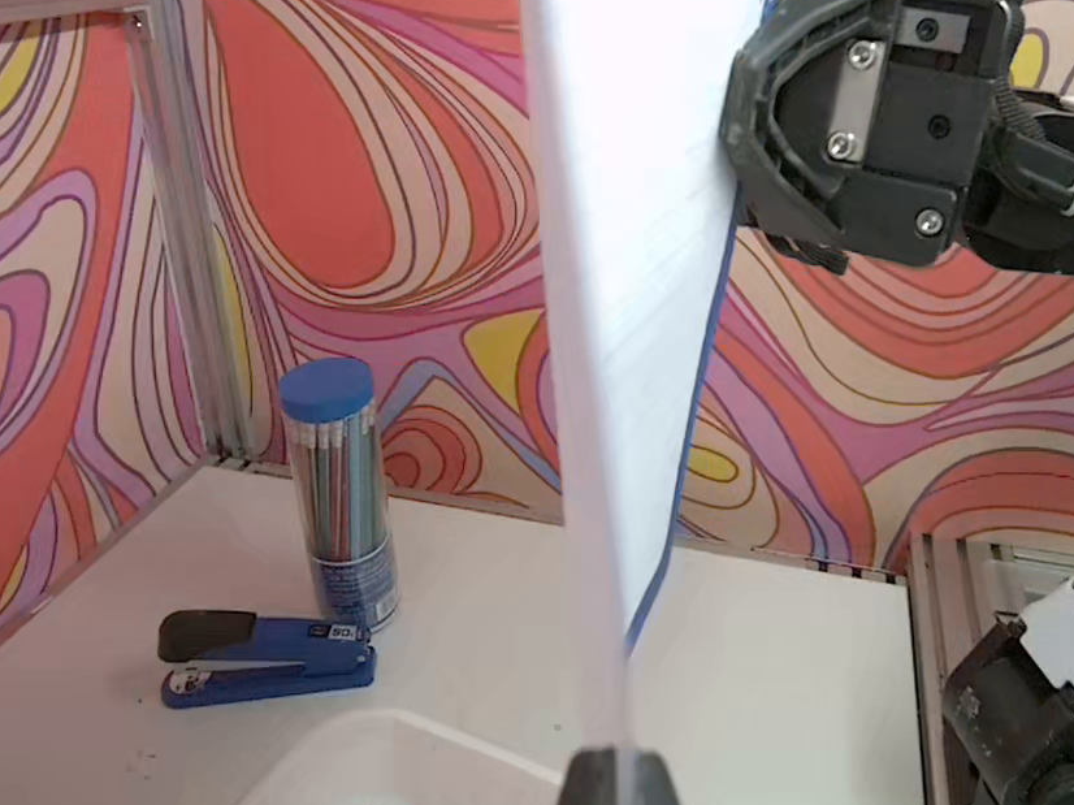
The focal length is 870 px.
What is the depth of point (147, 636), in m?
0.706
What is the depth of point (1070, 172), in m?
0.313
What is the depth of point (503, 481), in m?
0.918
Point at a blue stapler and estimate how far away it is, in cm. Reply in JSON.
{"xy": [242, 657], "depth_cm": 64.4}
